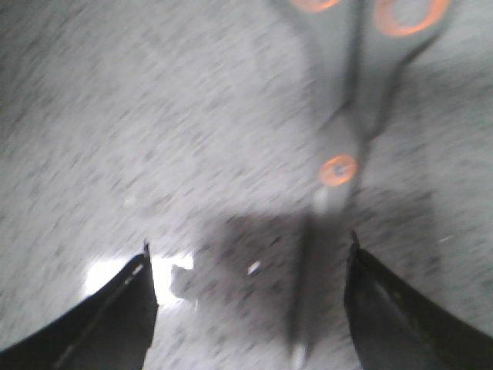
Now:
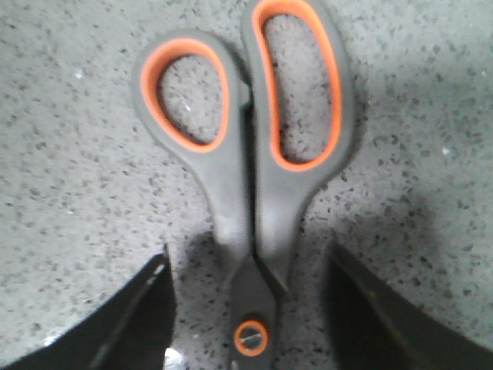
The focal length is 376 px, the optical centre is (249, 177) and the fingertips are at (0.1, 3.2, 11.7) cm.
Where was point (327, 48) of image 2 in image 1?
out of view
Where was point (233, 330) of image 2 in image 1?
[321, 163]
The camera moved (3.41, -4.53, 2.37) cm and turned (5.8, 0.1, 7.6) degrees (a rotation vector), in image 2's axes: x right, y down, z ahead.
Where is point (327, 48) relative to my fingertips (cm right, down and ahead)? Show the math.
Match in image 1: out of view, so can't triangulate
Depth: about 13.7 cm
Right of the camera = (x - centre x) * depth / focal length = (327 - 249) * 13.7 / 376 = 2.8 cm
Down from the camera = (y - centre y) * depth / focal length = (48 - 177) * 13.7 / 376 = -4.7 cm
Offset = (right, down, depth) - fingertips = (2.8, -4.7, 13.7) - (0.1, 3.2, 11.7) = (2.7, -7.9, 2.0) cm
Between the fingers? no
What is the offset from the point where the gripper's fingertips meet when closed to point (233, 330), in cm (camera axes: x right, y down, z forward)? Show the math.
Match in image 1: (321, 163)
Lens distortion: small
Without the rotation = (321, 163) rotated by (-5.8, -0.1, -7.6) degrees = (320, 192)
Shift in y = 192 - 330 = -138 px
Pixels from centre = 192 - 177 = 15 px
Depth = (focal length * move down - pixels from centre * move ahead) / shift = (376 * (-4.53) - 15 * 2.37) / (-138) = (-1703.28 - 35.55) / (-138) = -1738.83 / (-138) = 12.6 cm
Right of the camera = (x - centre x) * depth / focal length = (233 - 249) * 12.6 / 376 = -0.5 cm
Down from the camera = (y - centre y) * depth / focal length = (330 - 177) * 12.6 / 376 = 5.1 cm
Offset = (right, down, depth) - fingertips = (-0.5, 5.1, 12.6) - (0.1, 3.2, 11.7) = (-0.6, 1.9, 0.9) cm
Between the fingers? no
